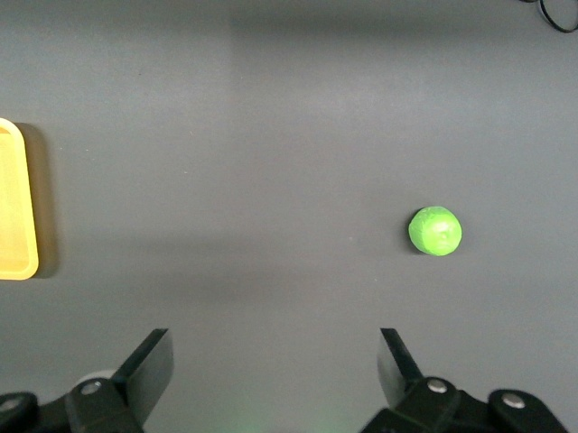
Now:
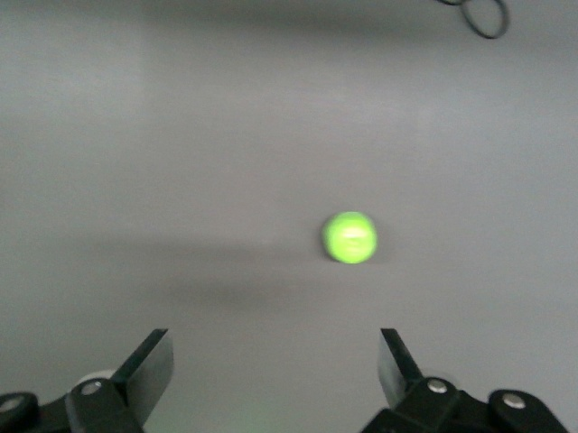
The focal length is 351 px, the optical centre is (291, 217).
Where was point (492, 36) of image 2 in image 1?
[569, 30]
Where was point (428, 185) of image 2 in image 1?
[506, 177]
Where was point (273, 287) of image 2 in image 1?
[358, 282]
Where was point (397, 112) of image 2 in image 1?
[476, 109]
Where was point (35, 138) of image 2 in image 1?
[127, 151]
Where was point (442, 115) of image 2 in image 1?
[519, 109]
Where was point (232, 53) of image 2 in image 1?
[317, 60]
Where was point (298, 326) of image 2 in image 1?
[382, 317]
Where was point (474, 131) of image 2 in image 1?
[550, 123]
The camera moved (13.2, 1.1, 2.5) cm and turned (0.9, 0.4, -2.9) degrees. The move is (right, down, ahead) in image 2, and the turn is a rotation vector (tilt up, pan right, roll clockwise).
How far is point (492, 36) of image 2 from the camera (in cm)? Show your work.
Same point in image 1: (569, 30)
Lens distortion: small
Corrected for the turn = (569, 30) rotated by (-0.9, -0.4, 2.9) degrees = (572, 52)
Disparity in x = 572 - 492 = 80 px
Pixels from centre = 572 - 291 = 281 px
Depth = (focal length · move right - pixels from centre · move ahead) / disparity = (351 · 13.2 - 281 · 2.5) / 80 = (4633.2 - 702.5) / 80 = 3930.7 / 80 = 49.1 cm
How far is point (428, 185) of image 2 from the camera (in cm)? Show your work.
Same point in image 1: (506, 177)
Lens distortion: small
Corrected for the turn = (506, 177) rotated by (-0.9, -0.4, 2.9) degrees = (504, 194)
Disparity in x = 504 - 428 = 76 px
Pixels from centre = 504 - 291 = 213 px
Depth = (focal length · move right - pixels from centre · move ahead) / disparity = (351 · 13.2 - 213 · 2.5) / 76 = (4633.2 - 532.5) / 76 = 4100.7 / 76 = 54.0 cm
